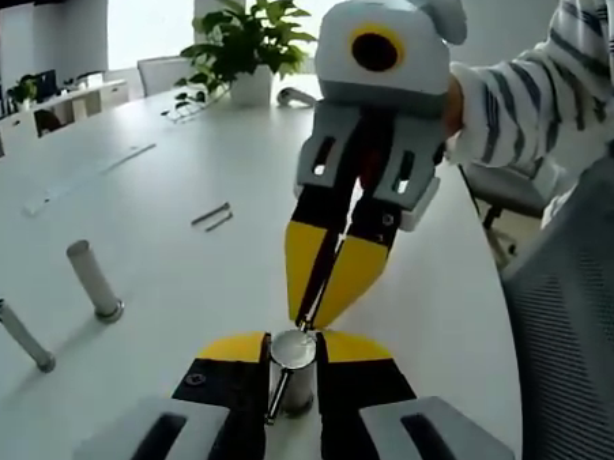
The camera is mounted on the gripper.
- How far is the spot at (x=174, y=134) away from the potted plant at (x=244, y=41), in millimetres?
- Estimated: 371 millimetres.
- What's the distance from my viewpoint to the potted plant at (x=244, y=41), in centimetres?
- The depth is 68.3 centimetres.
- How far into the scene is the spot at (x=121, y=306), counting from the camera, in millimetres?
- Its depth is about 187 millimetres.
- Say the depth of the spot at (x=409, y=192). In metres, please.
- 0.139 metres or so.
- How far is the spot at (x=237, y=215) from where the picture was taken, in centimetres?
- The camera is 30.8 centimetres from the spot at (x=237, y=215).
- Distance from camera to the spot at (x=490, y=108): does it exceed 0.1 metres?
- yes
